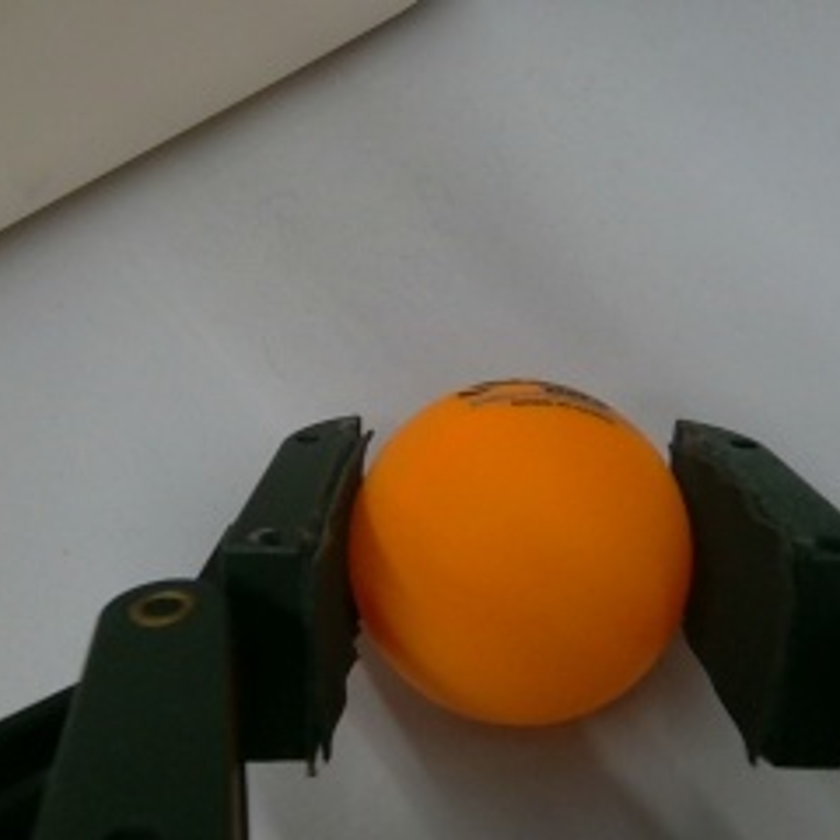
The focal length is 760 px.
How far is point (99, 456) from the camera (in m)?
0.120
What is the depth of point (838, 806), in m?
0.091
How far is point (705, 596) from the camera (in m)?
0.081
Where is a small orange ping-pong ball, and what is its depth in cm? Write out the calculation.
Location: (523, 547)
Opposite edges: (521, 379), (521, 726)
Size in the image = 726 - 379 = 347 px
Real size ≈ 3.5 cm
Depth = focal length * real size / size in the image = 760 * 3.5 / 347 = 7.7 cm
